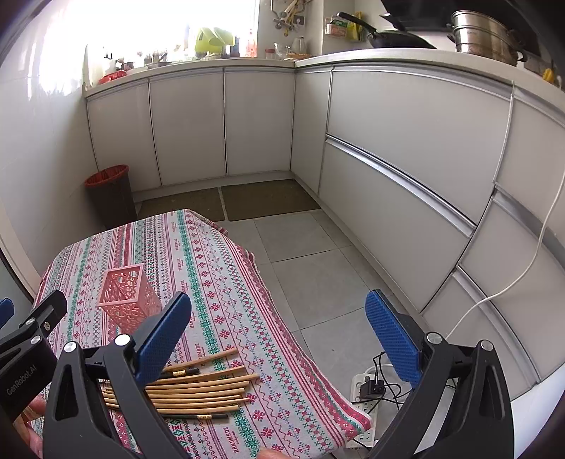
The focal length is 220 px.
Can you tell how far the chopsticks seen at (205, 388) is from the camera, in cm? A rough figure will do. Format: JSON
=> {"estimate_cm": 24}
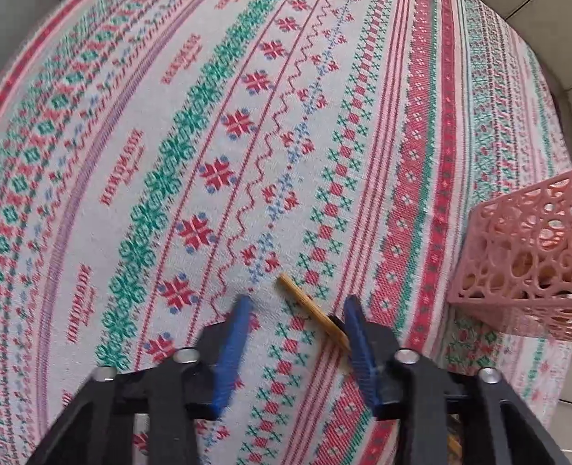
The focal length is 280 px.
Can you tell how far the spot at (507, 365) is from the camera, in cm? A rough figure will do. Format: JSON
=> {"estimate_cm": 16}
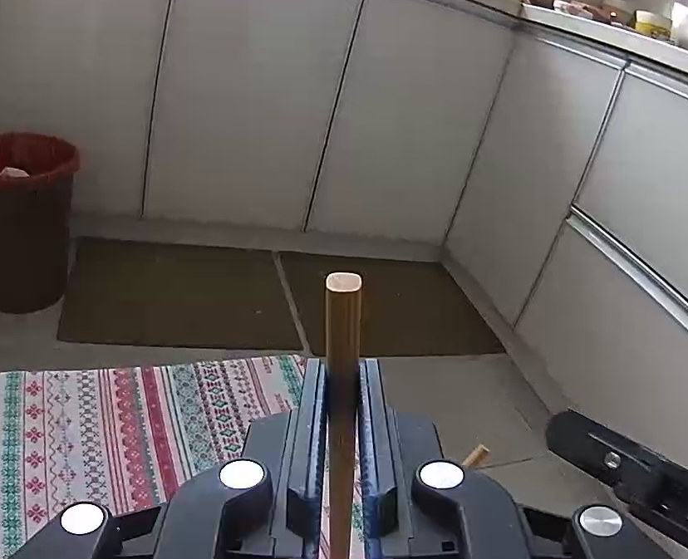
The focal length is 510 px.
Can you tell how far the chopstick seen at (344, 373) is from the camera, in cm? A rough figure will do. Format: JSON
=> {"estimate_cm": 11}
